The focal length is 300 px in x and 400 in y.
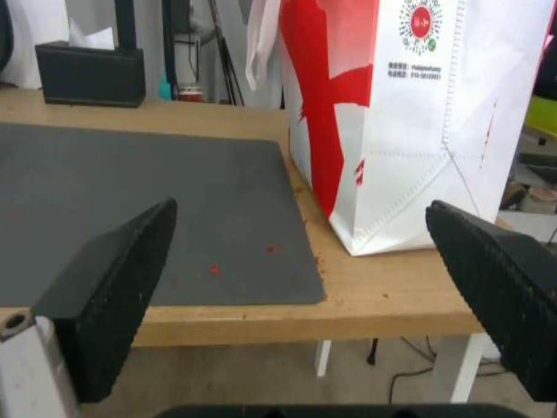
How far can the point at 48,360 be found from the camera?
0.196ft

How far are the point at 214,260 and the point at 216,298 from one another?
47 mm

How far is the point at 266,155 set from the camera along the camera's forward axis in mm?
580

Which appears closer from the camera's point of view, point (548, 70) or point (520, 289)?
point (520, 289)

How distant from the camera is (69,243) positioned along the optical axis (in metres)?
0.317

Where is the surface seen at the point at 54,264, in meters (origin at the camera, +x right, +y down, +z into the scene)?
(-0.217, 0.040, 0.289)

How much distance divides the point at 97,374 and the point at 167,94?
1237 millimetres

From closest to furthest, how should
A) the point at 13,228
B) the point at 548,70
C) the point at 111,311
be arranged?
the point at 111,311, the point at 13,228, the point at 548,70

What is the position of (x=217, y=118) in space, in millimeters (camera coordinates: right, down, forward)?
(-150, -167, 746)

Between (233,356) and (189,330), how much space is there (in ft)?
3.423

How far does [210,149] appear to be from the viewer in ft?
1.880

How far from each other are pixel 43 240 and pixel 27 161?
20.7 centimetres

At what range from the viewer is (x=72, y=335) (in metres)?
0.065

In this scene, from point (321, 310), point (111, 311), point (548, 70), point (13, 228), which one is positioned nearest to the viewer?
point (111, 311)

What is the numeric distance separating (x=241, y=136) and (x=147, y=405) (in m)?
0.809

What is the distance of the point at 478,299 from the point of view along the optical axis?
0.094 m

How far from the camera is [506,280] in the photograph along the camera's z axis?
0.269 feet

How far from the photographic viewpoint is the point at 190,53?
1911 mm

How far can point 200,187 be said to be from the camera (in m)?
0.446

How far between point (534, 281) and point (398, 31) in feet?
0.854

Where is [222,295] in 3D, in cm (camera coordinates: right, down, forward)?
(-5.1, 6.0, 27.8)

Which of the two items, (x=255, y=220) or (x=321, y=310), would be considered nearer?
(x=321, y=310)
